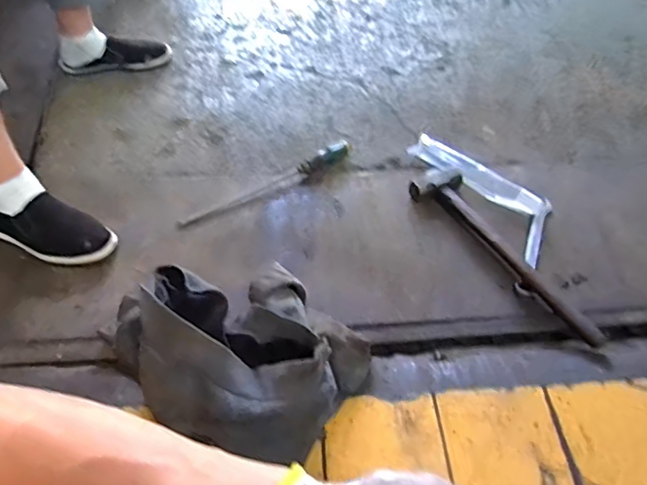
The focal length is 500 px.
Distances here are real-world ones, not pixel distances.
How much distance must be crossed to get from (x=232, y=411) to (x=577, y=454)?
17.49 inches

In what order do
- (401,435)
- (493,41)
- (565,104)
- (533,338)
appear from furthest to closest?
(493,41)
(565,104)
(533,338)
(401,435)

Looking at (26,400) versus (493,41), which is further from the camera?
(493,41)

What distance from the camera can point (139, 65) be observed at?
1.23m

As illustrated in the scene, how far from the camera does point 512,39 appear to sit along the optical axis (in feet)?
4.45

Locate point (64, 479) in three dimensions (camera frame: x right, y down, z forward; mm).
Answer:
(-138, 126, 268)

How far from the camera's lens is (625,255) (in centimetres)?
85.3

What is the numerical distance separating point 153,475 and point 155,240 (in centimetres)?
67.6

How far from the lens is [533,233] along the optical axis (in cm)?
90.2

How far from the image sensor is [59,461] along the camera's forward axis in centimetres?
27.0

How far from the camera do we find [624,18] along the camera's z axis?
1.45 m

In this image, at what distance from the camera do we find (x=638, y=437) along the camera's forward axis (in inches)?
24.96

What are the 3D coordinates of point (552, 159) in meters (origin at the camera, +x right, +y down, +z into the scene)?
(0.477, -0.173, 1.046)

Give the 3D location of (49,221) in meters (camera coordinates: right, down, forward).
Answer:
(-0.458, -0.034, 0.840)

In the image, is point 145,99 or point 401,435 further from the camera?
point 145,99

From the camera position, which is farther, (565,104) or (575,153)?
(565,104)

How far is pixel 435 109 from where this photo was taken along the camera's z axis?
1.16 meters

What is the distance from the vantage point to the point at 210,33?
1.35 m

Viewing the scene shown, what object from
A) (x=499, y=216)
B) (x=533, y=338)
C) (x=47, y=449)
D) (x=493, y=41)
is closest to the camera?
(x=47, y=449)

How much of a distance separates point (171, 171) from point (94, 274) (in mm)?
280

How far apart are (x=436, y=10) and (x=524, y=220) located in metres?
0.81

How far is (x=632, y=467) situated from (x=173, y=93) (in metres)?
1.12

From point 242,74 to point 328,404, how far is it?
2.927 ft
